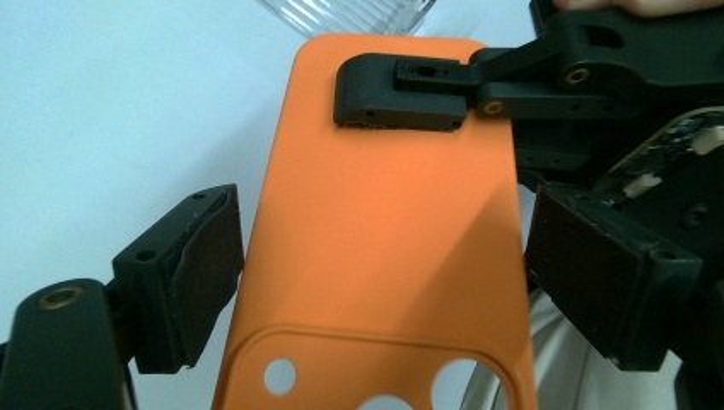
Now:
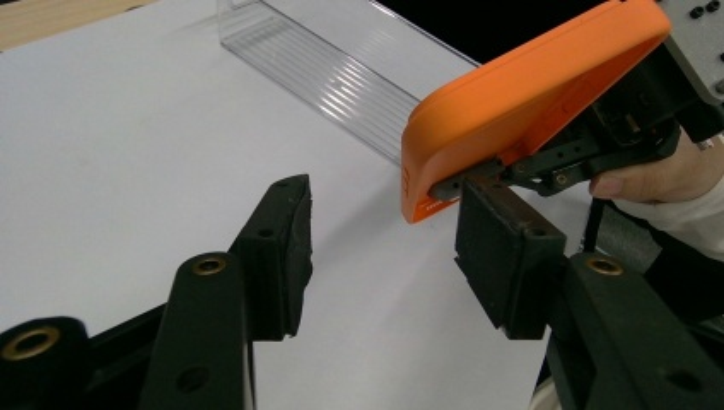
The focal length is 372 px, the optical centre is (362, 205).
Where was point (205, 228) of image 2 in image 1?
[78, 149]
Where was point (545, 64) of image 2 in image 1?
moved
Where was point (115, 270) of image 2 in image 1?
out of view
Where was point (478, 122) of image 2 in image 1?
moved
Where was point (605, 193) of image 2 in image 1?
moved
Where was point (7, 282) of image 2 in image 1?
out of view
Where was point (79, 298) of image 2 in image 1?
out of view
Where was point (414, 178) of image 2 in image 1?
moved
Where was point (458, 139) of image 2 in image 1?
moved
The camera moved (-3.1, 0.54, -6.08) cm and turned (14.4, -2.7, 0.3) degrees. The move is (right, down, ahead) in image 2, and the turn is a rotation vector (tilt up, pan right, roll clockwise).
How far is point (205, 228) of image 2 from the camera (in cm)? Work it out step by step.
Match in image 1: (78, 149)
Lens distortion: small
Without the rotation = (78, 149) rotated by (-14.4, 2.7, -0.3) degrees = (106, 245)
Disparity in x = 106 - 205 = -99 px
Pixels from centre = 106 - 362 = -256 px
Depth = (focal length * move right - pixels from centre * move ahead) / disparity = (372 * (-3.1) - (-256) * (-6.08)) / (-99) = (-1153.2 - 1556.48) / (-99) = -2709.68 / (-99) = 27.4 cm
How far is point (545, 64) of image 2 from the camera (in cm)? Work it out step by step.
Match in image 1: it moved, so can't triangulate
Depth ≈ 9.3 cm
